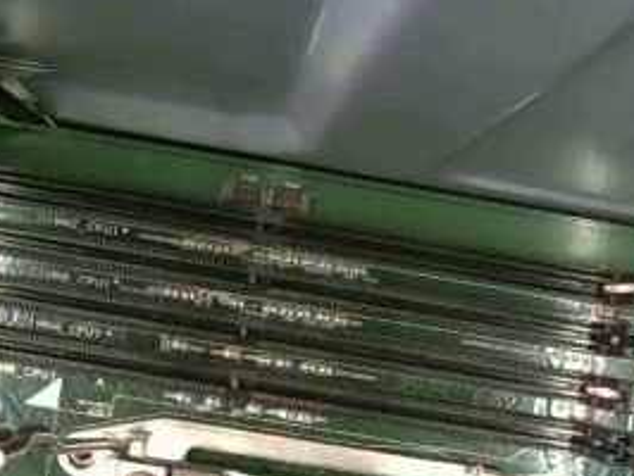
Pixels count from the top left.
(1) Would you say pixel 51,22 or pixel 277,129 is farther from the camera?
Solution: pixel 277,129
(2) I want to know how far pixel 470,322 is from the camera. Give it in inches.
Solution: ~7.6 inches
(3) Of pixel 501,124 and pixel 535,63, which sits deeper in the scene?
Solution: pixel 501,124
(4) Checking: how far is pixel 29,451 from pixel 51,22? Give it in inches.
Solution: ~3.5 inches
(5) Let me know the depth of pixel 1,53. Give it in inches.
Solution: ~6.5 inches
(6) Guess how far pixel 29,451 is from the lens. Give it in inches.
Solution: ~7.2 inches
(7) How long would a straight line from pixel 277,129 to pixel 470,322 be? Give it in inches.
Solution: ~2.2 inches
